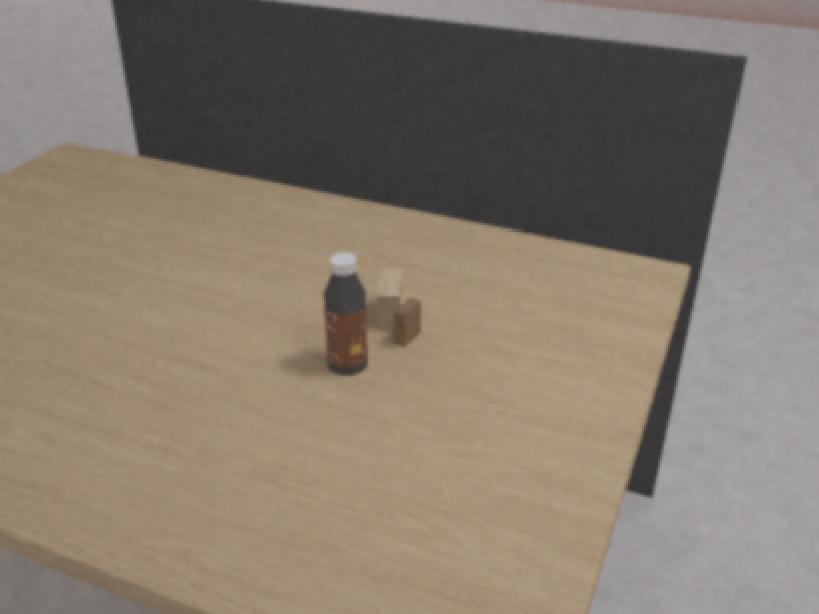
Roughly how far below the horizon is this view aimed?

33 deg

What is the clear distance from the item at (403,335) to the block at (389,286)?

0.9 centimetres

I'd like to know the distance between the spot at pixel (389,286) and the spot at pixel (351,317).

13.2 centimetres

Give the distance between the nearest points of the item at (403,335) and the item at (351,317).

4.6 centimetres

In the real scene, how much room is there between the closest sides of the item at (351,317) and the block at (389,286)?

5.7 centimetres

